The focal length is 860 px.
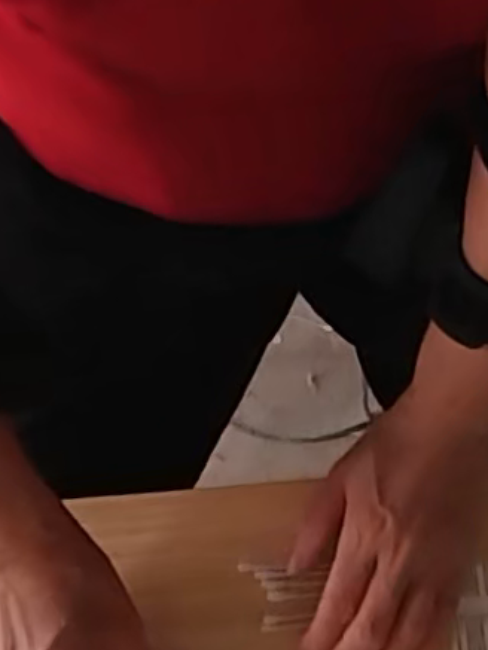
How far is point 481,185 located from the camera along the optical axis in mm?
340

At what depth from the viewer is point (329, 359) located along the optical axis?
978 millimetres

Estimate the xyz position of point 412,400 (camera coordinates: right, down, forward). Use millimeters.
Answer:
(84, 38, 420)

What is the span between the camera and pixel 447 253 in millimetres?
374

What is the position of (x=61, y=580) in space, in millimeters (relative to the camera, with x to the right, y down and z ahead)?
(-79, 115, 390)

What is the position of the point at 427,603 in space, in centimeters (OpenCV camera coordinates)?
(9.0, 13.6, 40.2)

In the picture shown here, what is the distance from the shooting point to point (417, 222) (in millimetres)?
384

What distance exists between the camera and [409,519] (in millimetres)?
407

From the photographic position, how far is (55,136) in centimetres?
45.5

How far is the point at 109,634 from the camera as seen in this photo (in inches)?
15.43

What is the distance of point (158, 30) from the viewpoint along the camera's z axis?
1.163 feet

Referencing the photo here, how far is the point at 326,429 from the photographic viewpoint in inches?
37.46
